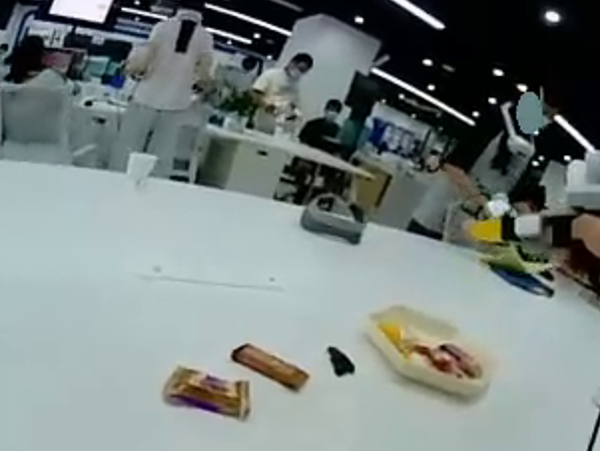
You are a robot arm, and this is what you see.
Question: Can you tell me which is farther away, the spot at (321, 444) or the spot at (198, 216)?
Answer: The spot at (198, 216).

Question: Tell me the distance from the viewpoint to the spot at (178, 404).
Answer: 34.7 centimeters.

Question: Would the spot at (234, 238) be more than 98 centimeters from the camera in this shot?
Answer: No.

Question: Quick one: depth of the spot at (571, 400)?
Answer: 50.0 centimeters.

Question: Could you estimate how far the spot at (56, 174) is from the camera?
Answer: 83.8 centimeters.

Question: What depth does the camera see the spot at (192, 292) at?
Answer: 53.4 centimeters.

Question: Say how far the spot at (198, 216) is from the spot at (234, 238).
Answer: 10.2 centimeters.

